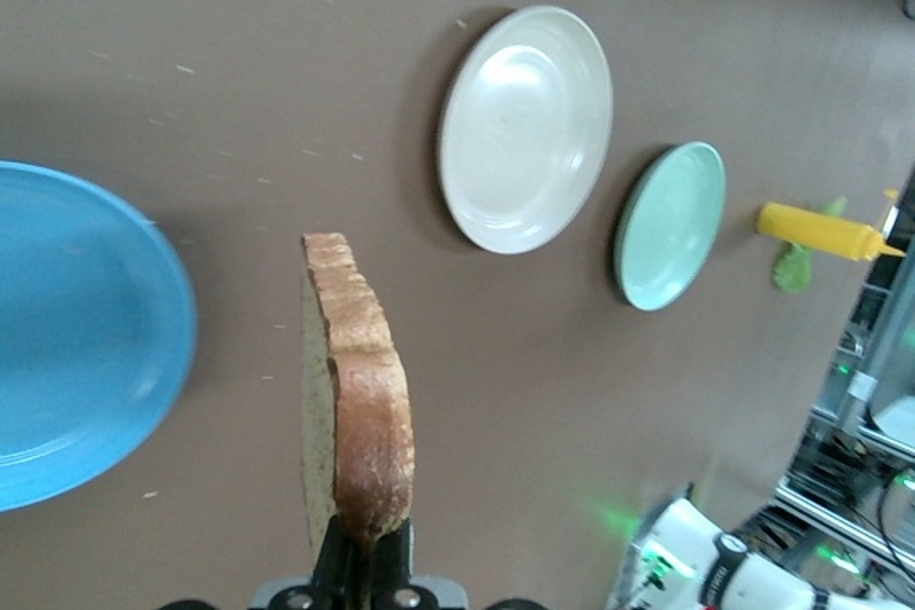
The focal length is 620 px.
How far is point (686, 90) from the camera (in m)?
0.675
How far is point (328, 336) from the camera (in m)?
0.151
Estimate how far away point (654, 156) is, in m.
0.684
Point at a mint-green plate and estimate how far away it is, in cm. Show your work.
Location: (666, 231)
Edge pixels: (637, 305), (702, 143)
Span in pixels = sqrt((702 - 637)**2 + (305 - 143)**2) = 175 px
Actual span ~ 19.6 cm
Distance = focal length * actual span / span in pixels = 620 * 19.6 / 175 = 69.4 cm
